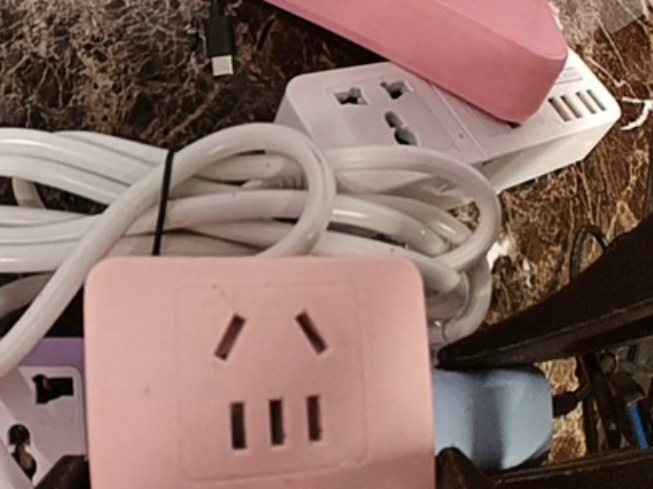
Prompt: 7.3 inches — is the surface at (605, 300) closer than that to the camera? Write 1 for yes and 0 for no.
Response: 1

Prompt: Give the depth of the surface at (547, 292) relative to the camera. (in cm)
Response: I'd estimate 24.0 centimeters.

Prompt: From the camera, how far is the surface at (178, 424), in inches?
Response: Roughly 3.0 inches.

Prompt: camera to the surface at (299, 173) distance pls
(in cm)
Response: Looks like 14.4 centimeters.

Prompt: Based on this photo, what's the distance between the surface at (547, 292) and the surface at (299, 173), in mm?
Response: About 151 millimeters apart.

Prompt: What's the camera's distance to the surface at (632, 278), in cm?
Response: The depth is 9.2 centimeters.

